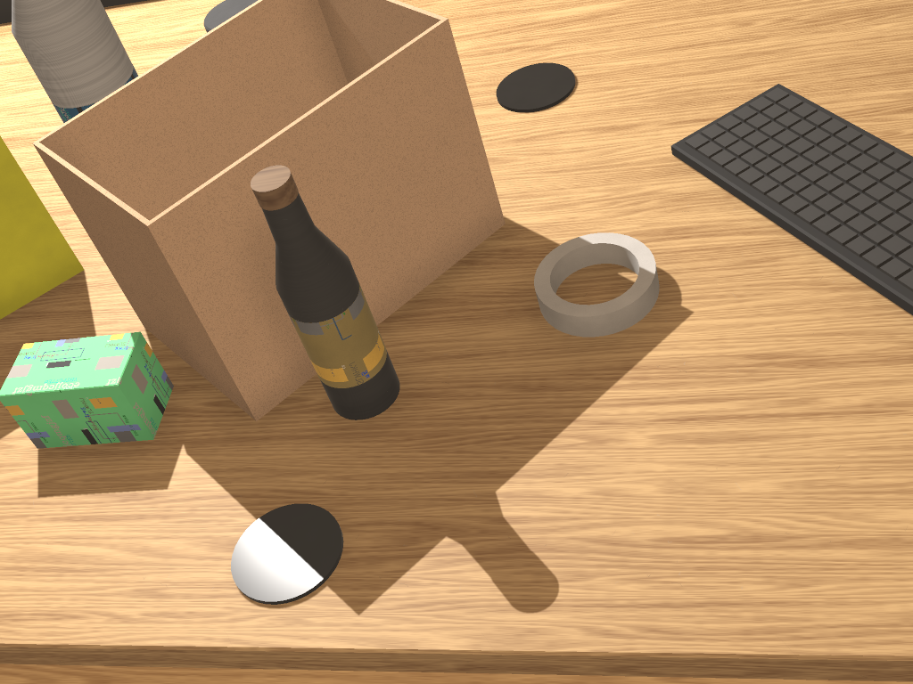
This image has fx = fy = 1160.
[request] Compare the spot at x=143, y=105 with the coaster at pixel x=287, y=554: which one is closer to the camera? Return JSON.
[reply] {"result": "coaster at pixel x=287, y=554"}
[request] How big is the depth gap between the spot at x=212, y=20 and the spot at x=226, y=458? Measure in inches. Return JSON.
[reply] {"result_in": 13.9}
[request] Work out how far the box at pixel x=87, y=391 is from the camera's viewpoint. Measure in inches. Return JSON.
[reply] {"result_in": 38.0}
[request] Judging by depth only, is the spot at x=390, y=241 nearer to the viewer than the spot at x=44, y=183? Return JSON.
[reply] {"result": true}
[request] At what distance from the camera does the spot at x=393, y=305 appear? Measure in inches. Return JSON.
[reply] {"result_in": 41.0}
